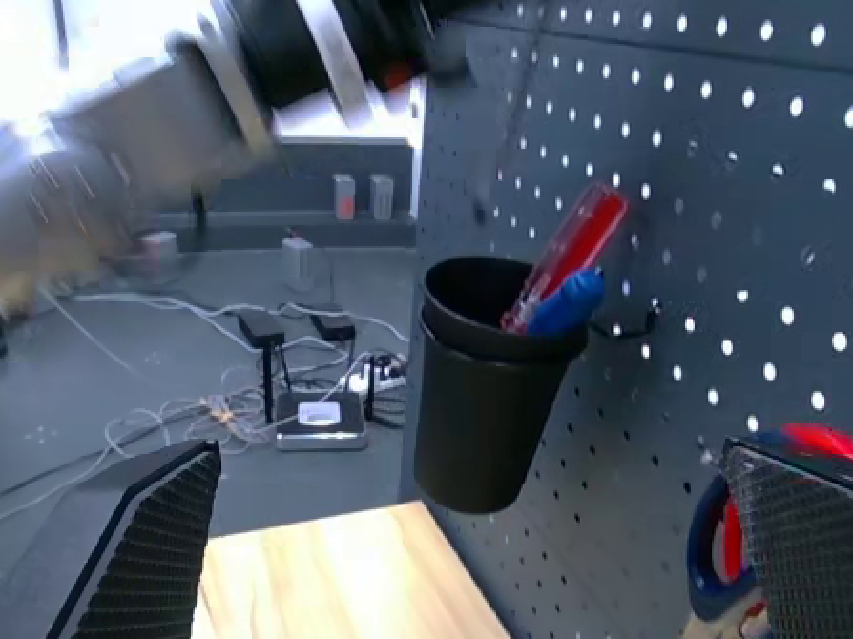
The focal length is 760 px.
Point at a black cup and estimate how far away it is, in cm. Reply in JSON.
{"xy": [491, 382], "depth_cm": 31.9}
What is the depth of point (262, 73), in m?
0.237
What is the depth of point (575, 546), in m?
0.428
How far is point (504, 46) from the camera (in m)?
0.417
